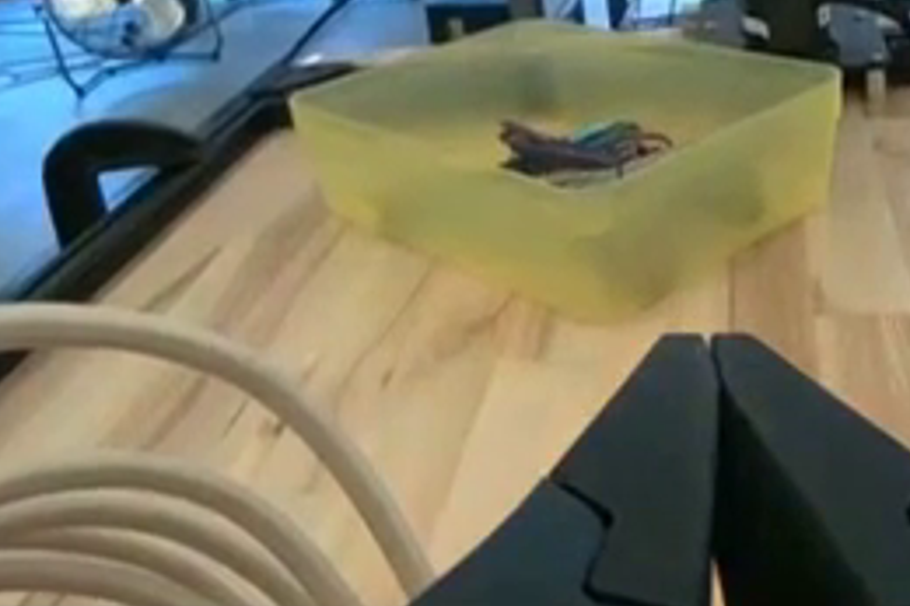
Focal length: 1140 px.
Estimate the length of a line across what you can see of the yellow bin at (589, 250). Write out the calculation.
Actual span ~ 28.7 cm
Opposite edges: (298, 134), (822, 205)
Span in the image = sqrt((822 - 298)**2 + (205 - 134)**2) = 529 px
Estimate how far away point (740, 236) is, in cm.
54.0
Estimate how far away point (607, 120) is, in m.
0.72
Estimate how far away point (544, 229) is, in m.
0.50
